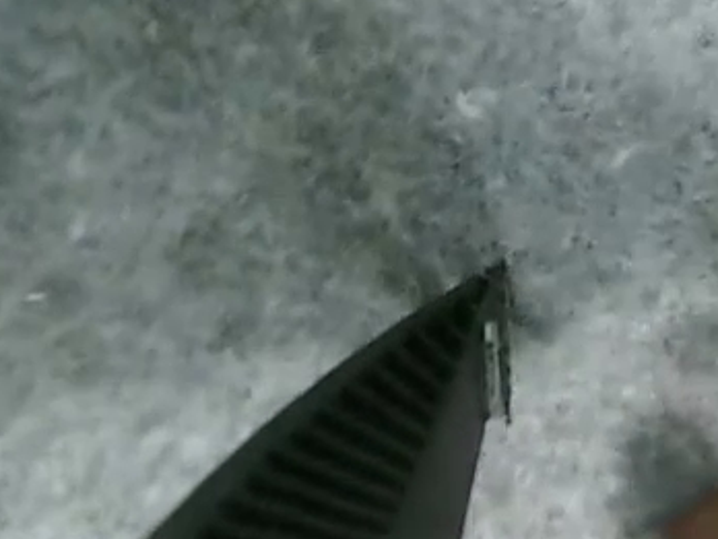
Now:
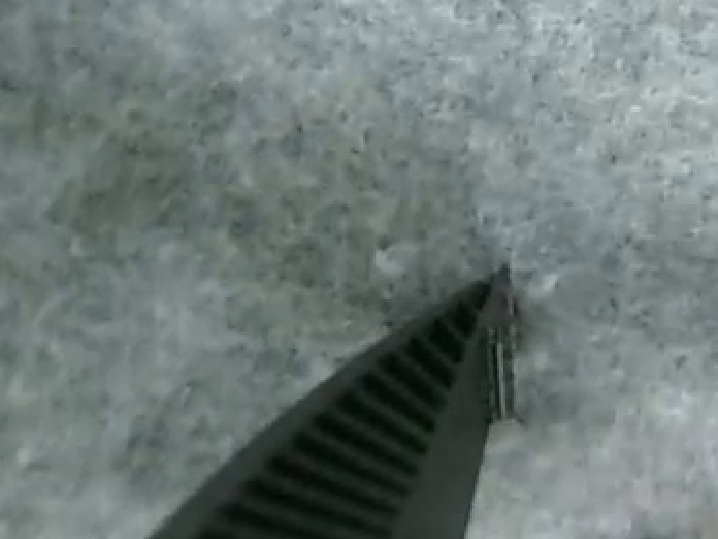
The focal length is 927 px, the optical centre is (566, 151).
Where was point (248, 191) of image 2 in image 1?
[337, 18]
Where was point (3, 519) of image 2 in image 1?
[48, 299]
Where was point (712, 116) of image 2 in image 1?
out of view
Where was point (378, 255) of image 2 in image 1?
[455, 104]
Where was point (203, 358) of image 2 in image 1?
[269, 175]
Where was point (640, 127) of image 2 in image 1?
out of view
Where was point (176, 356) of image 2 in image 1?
[243, 168]
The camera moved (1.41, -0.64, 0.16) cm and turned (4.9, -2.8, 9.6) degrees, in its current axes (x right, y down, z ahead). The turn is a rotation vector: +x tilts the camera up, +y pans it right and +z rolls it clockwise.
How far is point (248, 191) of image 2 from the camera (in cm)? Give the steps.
Match in image 1: (337, 18)
Lens distortion: small
Corrected for the turn = (337, 18) rotated by (-4.9, 2.8, -9.6) degrees = (374, 134)
Disparity in x = 374 − 248 = 126 px
Pixels from centre = 374 − 566 = -192 px
Depth = (focal length × move right − pixels from centre × move ahead) / disparity = (927 × 1.41 − (-192) × 0.16) / 126 = (1307.07 − (-30.72)) / 126 = 1337.79 / 126 = 10.6 cm
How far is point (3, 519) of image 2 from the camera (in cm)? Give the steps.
Match in image 1: (48, 299)
Lens distortion: small
Corrected for the turn = (48, 299) rotated by (-4.9, 2.8, -9.6) degrees = (134, 457)
Disparity in x = 134 − 3 = 131 px
Pixels from centre = 134 − 566 = -432 px
Depth = (focal length × move right − pixels from centre × move ahead) / disparity = (927 × 1.41 − (-432) × 0.16) / 131 = (1307.07 − (-69.12)) / 131 = 1376.19 / 131 = 10.5 cm
